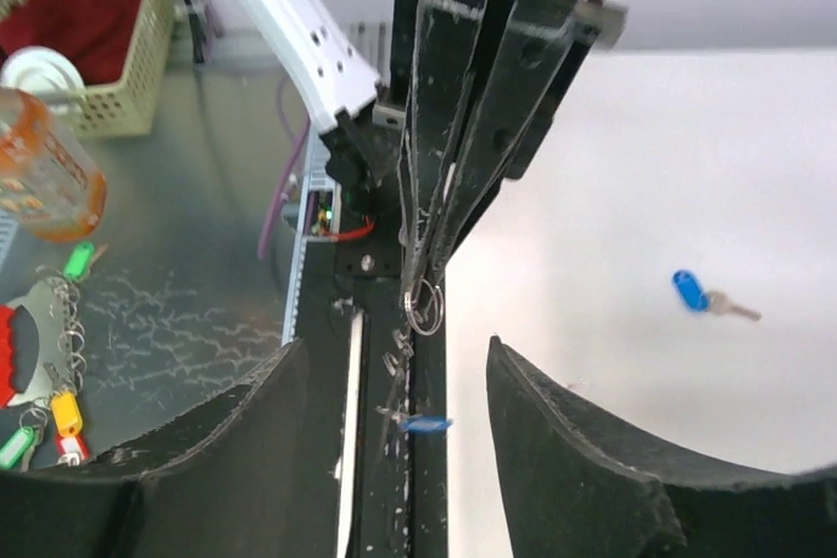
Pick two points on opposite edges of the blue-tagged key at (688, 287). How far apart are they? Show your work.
Actual span: about 4.7 cm
Edge pixels: (679, 271), (702, 311)
Apparent span = sqrt((702 - 679)^2 + (311 - 271)^2) = 46 px
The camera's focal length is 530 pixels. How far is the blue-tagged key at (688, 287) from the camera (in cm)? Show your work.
Distance = focal length * actual span / apparent span = 530 * 4.7 / 46 = 54.2 cm
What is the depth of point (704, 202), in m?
0.59
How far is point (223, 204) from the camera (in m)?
0.61
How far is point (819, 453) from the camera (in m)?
0.46
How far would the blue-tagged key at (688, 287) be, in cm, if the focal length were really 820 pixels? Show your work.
Distance = focal length * actual span / apparent span = 820 * 4.7 / 46 = 83.8 cm
